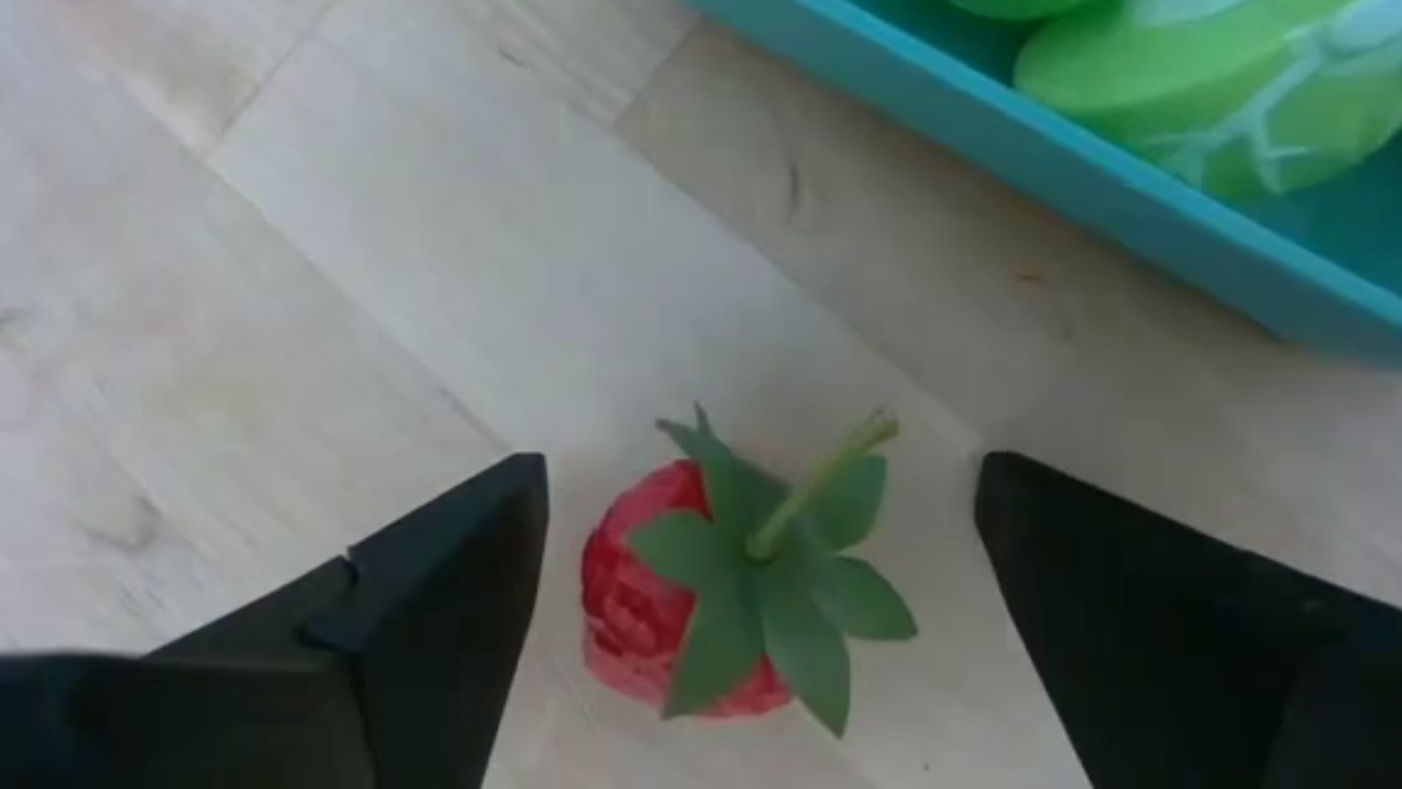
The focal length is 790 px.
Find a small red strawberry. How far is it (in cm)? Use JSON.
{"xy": [729, 602], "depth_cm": 8.2}
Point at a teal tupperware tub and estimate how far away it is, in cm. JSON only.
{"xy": [1337, 230], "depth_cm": 10.2}
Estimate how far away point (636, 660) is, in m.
0.089
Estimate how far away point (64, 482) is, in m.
0.128
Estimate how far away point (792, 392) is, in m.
0.113
